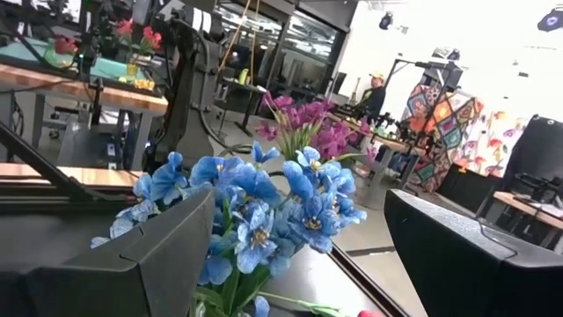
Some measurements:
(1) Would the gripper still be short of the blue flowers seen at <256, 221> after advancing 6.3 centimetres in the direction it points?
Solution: No.
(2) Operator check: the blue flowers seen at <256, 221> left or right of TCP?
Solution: Left.
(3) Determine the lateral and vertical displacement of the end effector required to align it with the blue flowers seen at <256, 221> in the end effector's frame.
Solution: Left by 2.4 centimetres, down by 3.4 centimetres.
